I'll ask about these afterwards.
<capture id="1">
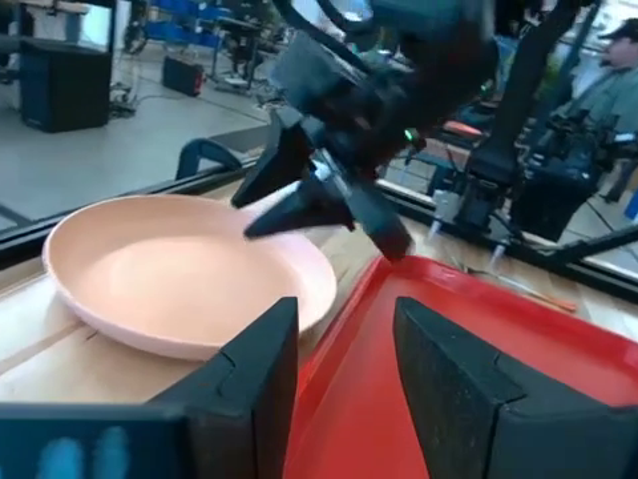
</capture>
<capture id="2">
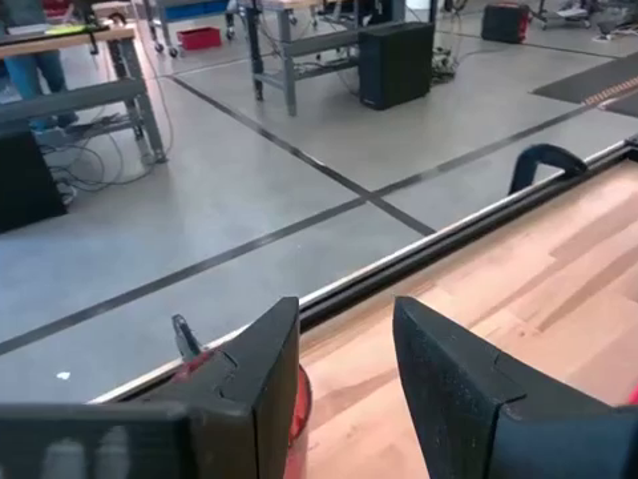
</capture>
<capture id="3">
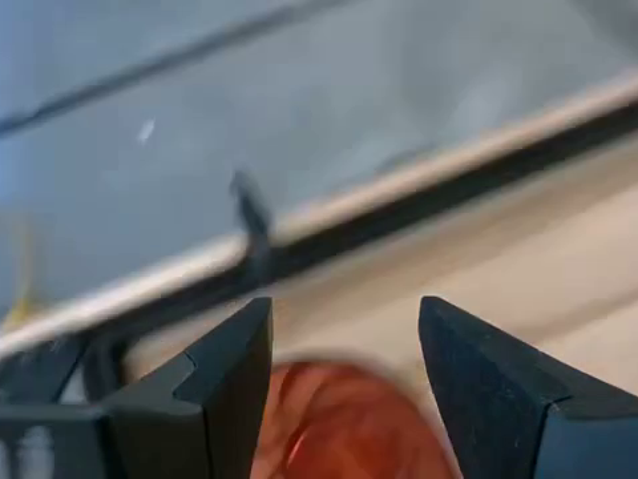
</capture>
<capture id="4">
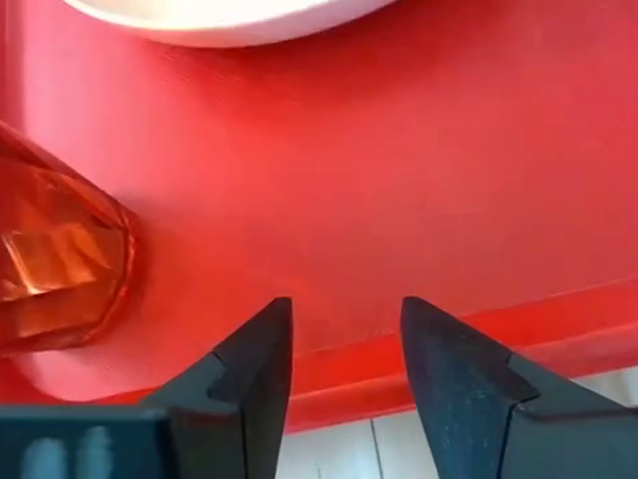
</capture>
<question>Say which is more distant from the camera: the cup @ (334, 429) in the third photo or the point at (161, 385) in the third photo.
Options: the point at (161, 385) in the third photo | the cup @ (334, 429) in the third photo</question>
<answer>the cup @ (334, 429) in the third photo</answer>
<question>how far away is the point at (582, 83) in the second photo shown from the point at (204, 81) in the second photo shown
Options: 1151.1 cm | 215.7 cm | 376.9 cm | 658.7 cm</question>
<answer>376.9 cm</answer>
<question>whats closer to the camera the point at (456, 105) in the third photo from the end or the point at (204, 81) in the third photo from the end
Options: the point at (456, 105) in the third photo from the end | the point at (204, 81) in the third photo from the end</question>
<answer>the point at (456, 105) in the third photo from the end</answer>
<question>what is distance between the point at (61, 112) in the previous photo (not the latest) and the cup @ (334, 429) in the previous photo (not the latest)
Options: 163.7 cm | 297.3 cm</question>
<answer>163.7 cm</answer>
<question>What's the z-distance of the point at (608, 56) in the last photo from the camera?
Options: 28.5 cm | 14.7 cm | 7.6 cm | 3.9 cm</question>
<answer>14.7 cm</answer>
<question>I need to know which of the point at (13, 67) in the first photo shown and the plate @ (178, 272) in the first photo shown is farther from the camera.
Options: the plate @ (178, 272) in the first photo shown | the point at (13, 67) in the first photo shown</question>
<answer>the point at (13, 67) in the first photo shown</answer>
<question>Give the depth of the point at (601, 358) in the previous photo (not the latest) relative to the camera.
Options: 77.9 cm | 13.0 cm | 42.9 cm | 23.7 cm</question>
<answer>23.7 cm</answer>
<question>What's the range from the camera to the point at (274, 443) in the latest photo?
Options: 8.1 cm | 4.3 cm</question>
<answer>8.1 cm</answer>
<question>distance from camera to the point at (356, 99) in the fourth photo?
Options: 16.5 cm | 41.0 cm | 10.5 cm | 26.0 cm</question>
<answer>16.5 cm</answer>
